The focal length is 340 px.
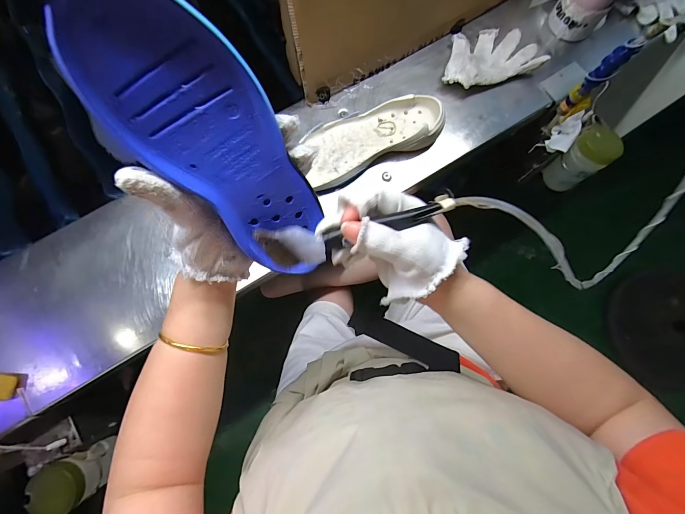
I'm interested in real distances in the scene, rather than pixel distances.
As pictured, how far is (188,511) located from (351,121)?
0.541 m

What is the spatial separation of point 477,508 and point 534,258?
1330 millimetres

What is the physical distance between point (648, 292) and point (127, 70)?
1.692 metres

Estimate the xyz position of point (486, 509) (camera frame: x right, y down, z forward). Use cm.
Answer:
(7.4, 13.0, 17.2)

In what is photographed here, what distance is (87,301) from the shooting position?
1.715ft

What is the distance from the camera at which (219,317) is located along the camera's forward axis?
312mm

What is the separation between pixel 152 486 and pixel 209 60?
0.311 m

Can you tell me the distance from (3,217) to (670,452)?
0.927m

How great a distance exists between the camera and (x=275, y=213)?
28.5cm

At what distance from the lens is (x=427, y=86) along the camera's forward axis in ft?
1.966

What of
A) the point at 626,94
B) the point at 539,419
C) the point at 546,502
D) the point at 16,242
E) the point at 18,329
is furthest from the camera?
the point at 626,94

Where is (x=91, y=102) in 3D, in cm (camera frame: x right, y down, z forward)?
(-13.9, -8.5, 18.5)

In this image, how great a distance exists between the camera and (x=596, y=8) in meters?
0.565

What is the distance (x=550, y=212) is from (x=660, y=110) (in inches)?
23.24

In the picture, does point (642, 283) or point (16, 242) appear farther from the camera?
point (642, 283)

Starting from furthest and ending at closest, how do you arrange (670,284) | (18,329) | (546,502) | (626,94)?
(670,284) → (626,94) → (18,329) → (546,502)

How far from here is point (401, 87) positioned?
60.3cm

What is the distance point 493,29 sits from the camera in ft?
2.004

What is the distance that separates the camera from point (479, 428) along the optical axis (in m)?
0.223

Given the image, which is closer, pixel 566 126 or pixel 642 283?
pixel 566 126

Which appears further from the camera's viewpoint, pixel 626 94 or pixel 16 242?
pixel 626 94

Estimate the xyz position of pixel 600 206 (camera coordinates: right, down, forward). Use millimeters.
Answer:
(859, -169, 1117)

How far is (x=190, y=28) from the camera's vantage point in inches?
7.77
